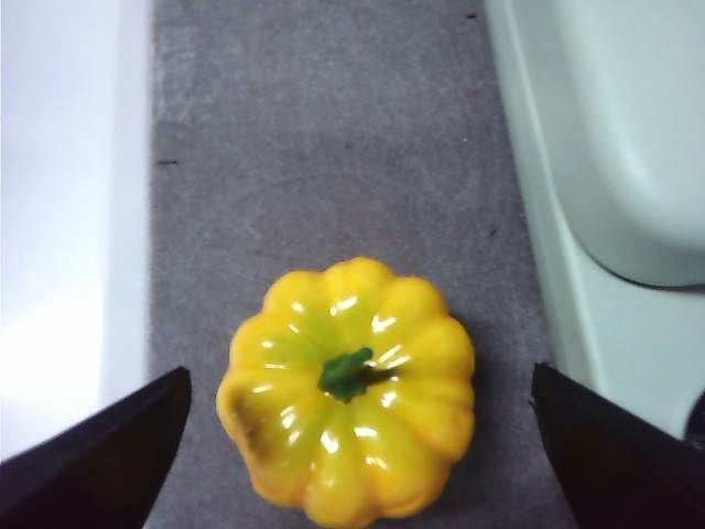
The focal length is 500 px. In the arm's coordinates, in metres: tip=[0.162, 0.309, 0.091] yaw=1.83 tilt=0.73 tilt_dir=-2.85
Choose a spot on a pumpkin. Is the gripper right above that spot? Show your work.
Pumpkin: at (347, 386)
Spot straight below the gripper: (365, 387)
Error right in the image ≈ -0.005 m
Error up in the image ≈ 0.000 m
Image right, in the arm's axes = (cos(yaw), sin(yaw)) = (cos(1.83), sin(1.83)) = (-0.256, 0.967)
Image up, in the arm's axes = (-sin(yaw), cos(yaw)) = (-0.967, -0.256)
Move = error right · image right + error up · image up = -0.005 · (-0.256, 0.967) + 0.000 · (-0.967, -0.256) = (0.001, -0.005) m
New position = tip + move = (0.162, 0.309) + (0.001, -0.005) = (0.163, 0.304) m
Distance to move = √(0.001² + (-0.005)²) = 0.005 m
Lined up (within 0.02 m)? 0.005 < 0.02, so yes
